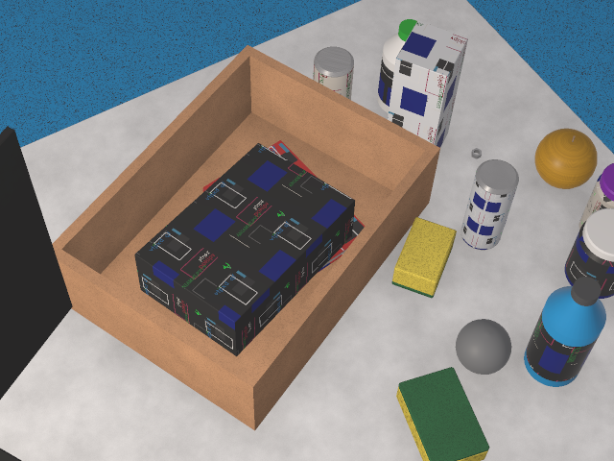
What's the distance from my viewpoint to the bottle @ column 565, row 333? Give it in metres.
1.19 m.
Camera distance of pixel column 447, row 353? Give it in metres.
1.31 m.
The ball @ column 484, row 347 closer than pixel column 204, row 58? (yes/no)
Yes.
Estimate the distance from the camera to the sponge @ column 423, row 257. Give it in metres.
1.34 m.
